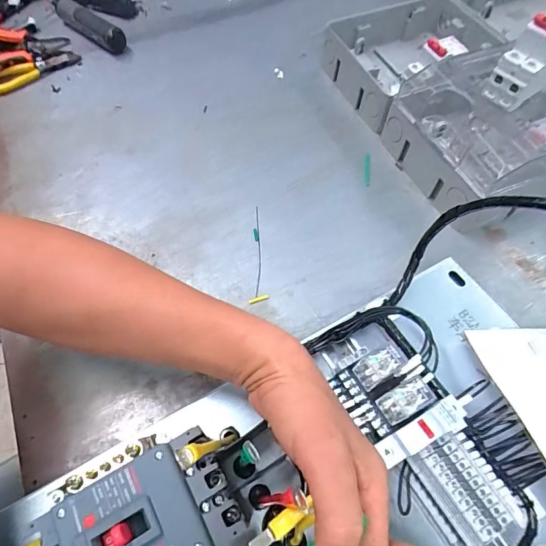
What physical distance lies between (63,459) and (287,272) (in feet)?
0.907

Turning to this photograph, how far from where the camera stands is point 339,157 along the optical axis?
0.519 metres

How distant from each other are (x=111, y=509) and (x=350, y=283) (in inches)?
11.66

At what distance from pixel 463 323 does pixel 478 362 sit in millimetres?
39

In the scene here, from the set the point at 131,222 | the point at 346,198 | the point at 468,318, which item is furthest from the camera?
the point at 346,198

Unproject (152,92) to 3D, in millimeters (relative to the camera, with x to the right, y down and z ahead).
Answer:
(-176, -260, 554)

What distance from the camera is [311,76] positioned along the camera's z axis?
1.994 ft

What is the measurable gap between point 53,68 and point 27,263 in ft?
1.518

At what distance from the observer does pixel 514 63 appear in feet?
1.305

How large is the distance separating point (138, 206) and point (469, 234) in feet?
1.266

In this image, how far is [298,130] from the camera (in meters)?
0.541

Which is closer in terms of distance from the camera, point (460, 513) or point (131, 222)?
point (460, 513)

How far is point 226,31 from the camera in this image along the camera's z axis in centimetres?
63.0

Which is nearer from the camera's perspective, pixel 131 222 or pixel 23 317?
pixel 23 317

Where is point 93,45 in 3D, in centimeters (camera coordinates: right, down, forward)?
(-28.4, -35.7, 59.8)

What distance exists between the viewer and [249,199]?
18.91 inches

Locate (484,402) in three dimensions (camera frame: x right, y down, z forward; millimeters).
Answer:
(169, 105, 324)

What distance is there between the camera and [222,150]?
0.516 metres

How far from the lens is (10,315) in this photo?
0.255m

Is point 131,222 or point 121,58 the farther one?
point 121,58

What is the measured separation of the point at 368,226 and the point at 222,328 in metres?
0.268

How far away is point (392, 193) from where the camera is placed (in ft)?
1.603

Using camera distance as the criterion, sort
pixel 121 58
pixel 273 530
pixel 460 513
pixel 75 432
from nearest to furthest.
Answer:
pixel 273 530 → pixel 460 513 → pixel 75 432 → pixel 121 58
